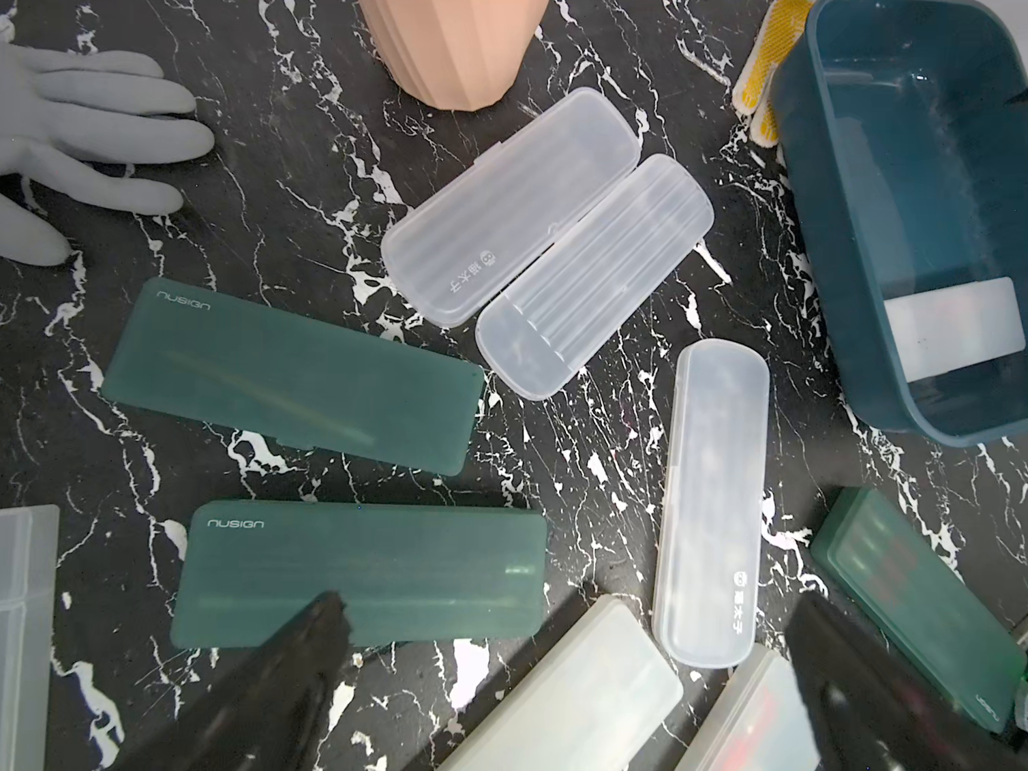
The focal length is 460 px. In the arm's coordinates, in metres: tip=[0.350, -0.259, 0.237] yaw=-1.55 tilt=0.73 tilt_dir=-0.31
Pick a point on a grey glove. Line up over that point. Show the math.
Grey glove: at (31, 108)
Spot straight below the gripper: (482, 517)
Offset right in the picture ≈ -0.259 m
Offset up in the picture ≈ 0.212 m
Picture right, in the arm's axes = (cos(yaw), sin(yaw)) = (cos(-1.55), sin(-1.55)) = (0.021, -1.000)
Picture up, in the arm's axes = (-sin(yaw), cos(yaw)) = (1.000, 0.021)
Move = offset right × picture right + offset up × picture up = -0.259 × (0.021, -1.000) + 0.212 × (1.000, 0.021) = (0.207, 0.263) m
New position = tip + move = (0.350, -0.259) + (0.207, 0.263) = (0.557, 0.004) m
Length of the move = √(0.207² + 0.263²) = 0.335 m
Already lined up (within 0.02 m)? 0.335 ≥ 0.02, so no
